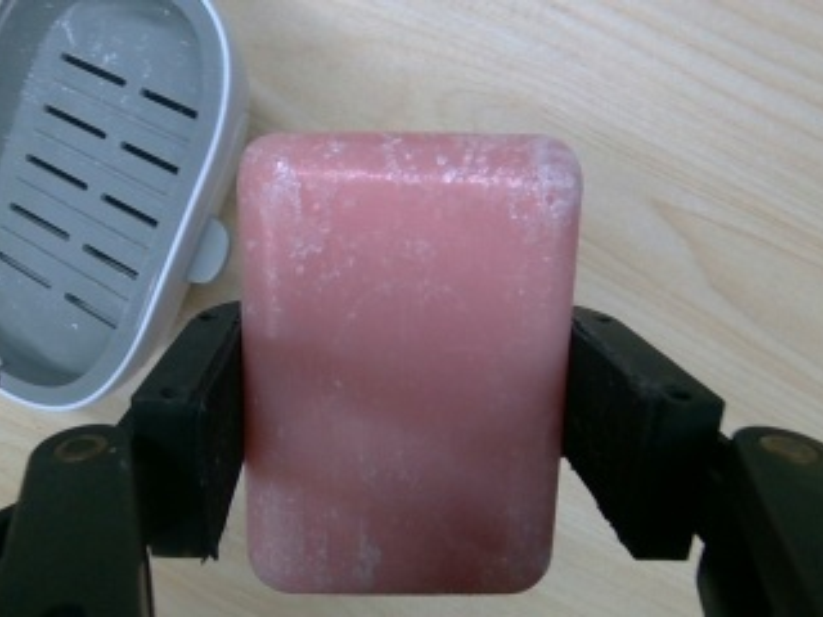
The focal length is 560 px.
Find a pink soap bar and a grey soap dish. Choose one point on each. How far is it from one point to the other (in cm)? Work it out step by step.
Pink soap bar: pixel (407, 230), depth ≈ 7.8 cm
Grey soap dish: pixel (86, 147), depth ≈ 16.6 cm
Difference across the image ≈ 9.4 cm
Depth difference = 16.6 − 7.8 = 8.8 cm
Distance = √(difference across the image² + depth difference²) = √(9.4² + 8.8²) = 12.9 cm
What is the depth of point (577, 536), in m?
0.22
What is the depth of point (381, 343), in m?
0.08
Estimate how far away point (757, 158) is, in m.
0.19
